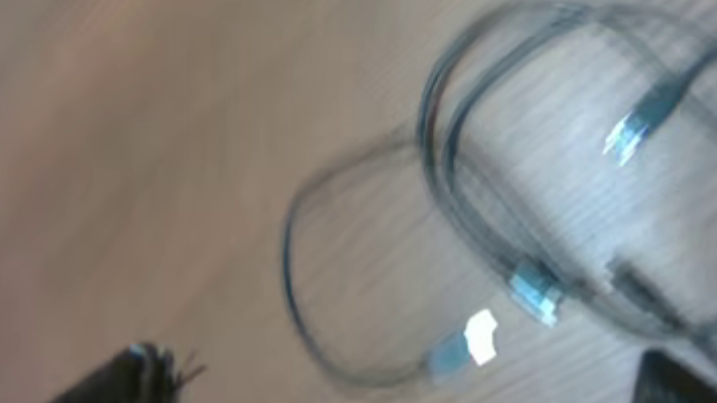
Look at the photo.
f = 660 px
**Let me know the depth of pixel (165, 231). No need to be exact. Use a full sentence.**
Pixel (165, 231) lies at roughly 50 centimeters from the camera.

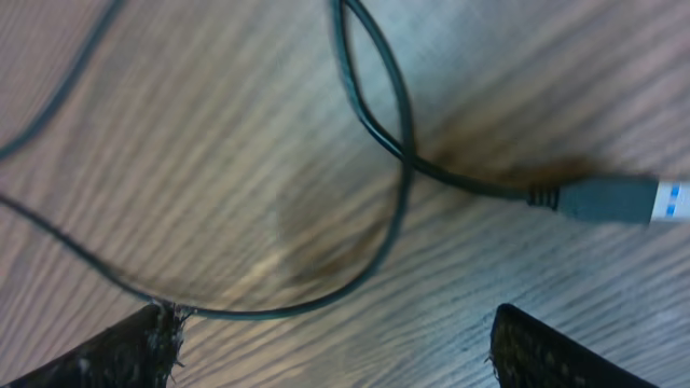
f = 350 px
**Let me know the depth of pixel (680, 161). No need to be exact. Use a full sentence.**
Pixel (680, 161) lies at roughly 11 centimeters from the camera.

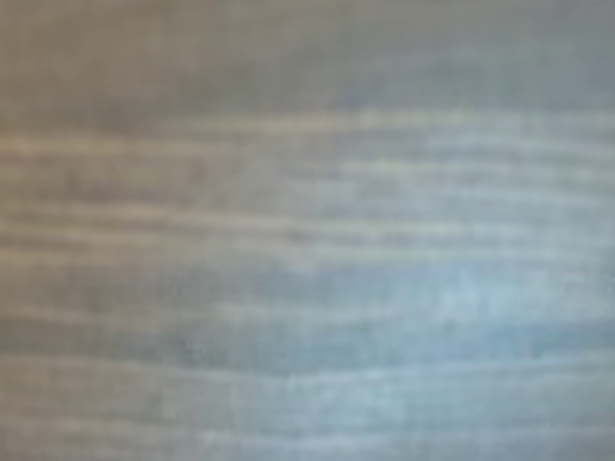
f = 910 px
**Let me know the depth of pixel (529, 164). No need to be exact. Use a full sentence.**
Pixel (529, 164) lies at roughly 31 centimeters from the camera.

